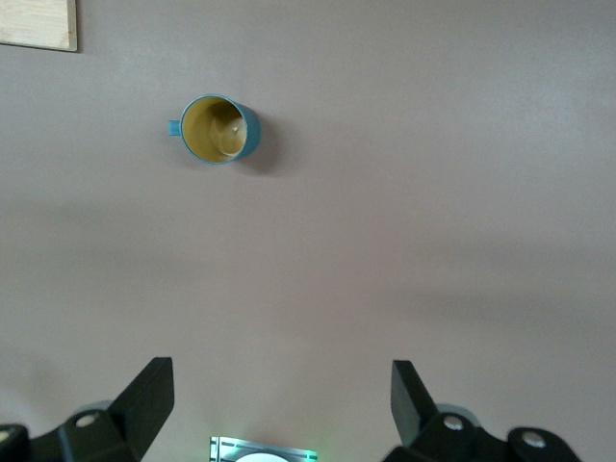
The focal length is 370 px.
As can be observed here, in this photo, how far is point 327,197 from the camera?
54.8 centimetres

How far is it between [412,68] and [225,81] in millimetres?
256

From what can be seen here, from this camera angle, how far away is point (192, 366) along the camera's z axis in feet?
2.10

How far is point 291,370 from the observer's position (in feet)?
2.05

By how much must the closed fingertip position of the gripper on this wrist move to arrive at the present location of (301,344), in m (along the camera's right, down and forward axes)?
(-0.003, 0.123, 0.446)

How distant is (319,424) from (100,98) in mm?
631

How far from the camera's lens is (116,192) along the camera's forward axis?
572 millimetres

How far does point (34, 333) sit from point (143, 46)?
20.55 inches

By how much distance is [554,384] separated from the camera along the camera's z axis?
59.2 cm

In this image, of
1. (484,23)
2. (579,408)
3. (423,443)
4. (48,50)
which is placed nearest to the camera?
(423,443)

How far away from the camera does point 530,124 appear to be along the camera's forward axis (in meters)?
0.50

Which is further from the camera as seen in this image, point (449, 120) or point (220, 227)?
point (220, 227)

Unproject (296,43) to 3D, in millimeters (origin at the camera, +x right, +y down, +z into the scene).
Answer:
(-18, -255, 500)

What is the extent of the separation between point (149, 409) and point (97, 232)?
21.53 inches

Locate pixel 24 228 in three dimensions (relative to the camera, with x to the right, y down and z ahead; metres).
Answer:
(-0.465, -0.006, 0.600)

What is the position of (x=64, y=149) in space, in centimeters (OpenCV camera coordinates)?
(-37.4, -12.6, 56.2)

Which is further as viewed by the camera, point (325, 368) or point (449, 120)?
point (325, 368)

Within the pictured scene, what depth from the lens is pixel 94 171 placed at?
1.860ft

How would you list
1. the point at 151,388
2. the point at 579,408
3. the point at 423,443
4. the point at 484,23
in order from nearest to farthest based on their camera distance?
1. the point at 423,443
2. the point at 151,388
3. the point at 484,23
4. the point at 579,408

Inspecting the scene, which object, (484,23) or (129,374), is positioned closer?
(484,23)

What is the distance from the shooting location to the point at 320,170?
539 millimetres

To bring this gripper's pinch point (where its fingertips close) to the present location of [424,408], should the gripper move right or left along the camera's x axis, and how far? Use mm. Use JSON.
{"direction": "right", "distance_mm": 46}

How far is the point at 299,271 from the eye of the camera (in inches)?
22.83

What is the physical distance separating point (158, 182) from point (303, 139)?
23.1 cm

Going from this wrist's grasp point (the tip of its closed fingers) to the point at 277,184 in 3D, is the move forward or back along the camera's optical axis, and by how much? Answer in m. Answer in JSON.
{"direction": "forward", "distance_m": 0.386}

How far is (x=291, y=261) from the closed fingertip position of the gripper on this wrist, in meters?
0.41

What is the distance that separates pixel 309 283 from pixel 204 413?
1.041 feet
